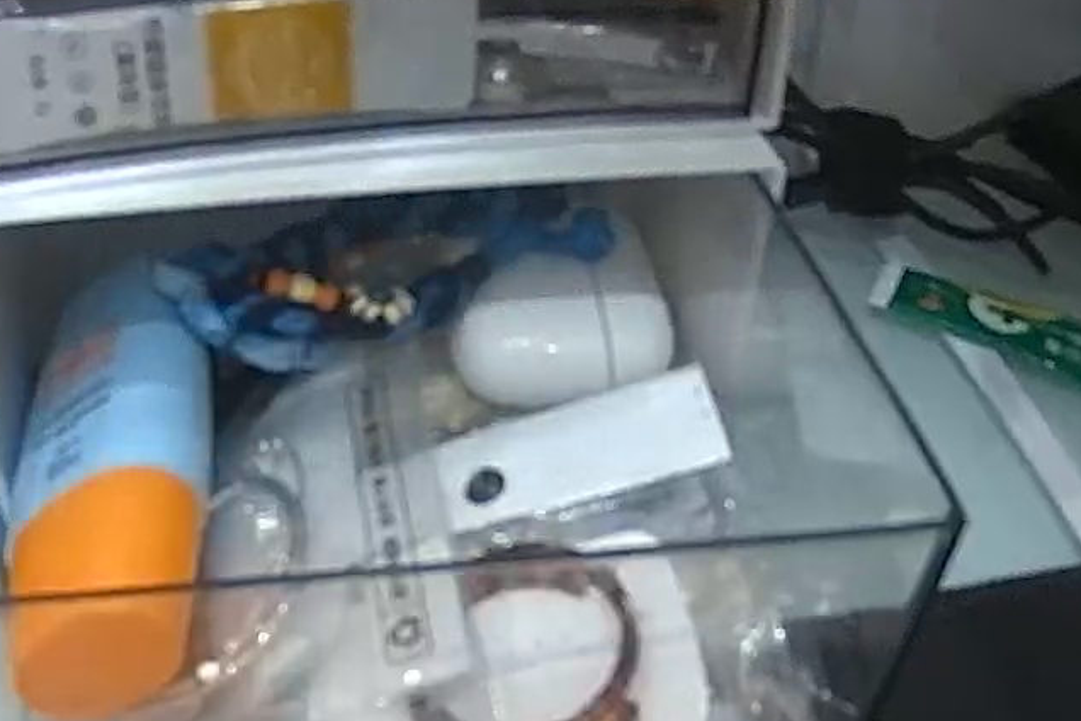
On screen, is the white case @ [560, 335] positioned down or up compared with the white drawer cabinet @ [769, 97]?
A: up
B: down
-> B
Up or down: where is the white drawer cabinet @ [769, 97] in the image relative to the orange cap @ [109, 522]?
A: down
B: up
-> B
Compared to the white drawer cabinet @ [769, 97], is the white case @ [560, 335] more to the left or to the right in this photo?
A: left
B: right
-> A
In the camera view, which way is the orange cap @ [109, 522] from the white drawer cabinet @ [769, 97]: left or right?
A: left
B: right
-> A
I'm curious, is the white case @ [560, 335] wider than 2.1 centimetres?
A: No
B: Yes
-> B
